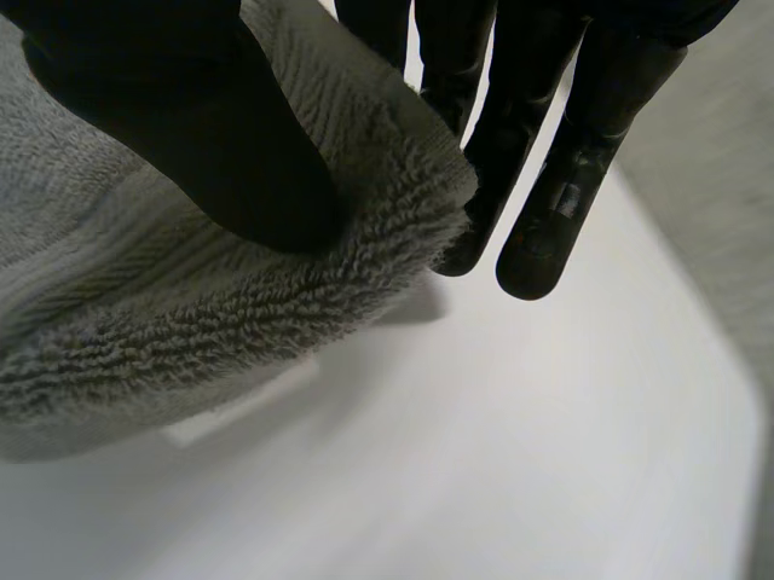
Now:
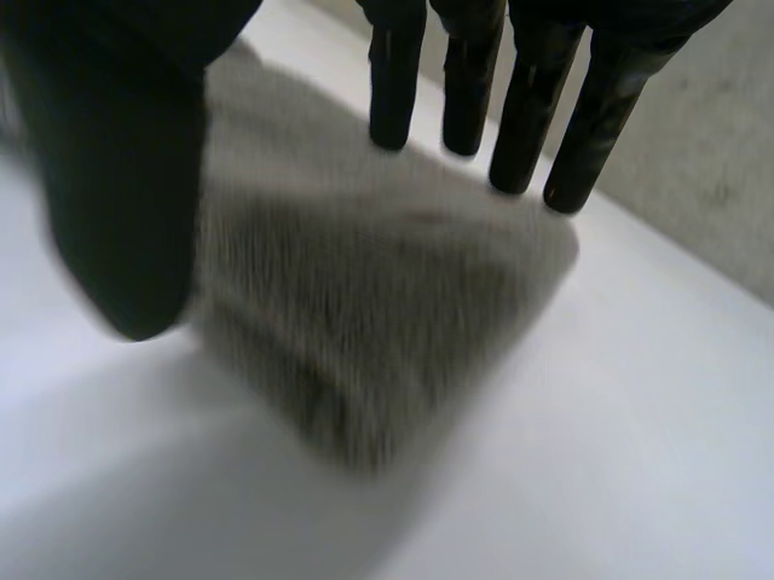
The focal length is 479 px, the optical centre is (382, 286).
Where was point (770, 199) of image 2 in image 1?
[664, 91]
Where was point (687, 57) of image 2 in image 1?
out of view
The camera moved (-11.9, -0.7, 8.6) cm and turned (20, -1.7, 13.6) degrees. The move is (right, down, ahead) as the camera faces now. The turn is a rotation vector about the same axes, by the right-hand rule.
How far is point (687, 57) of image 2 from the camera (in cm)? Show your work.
Match in image 1: out of view, so can't triangulate
Estimated depth: about 54.0 cm
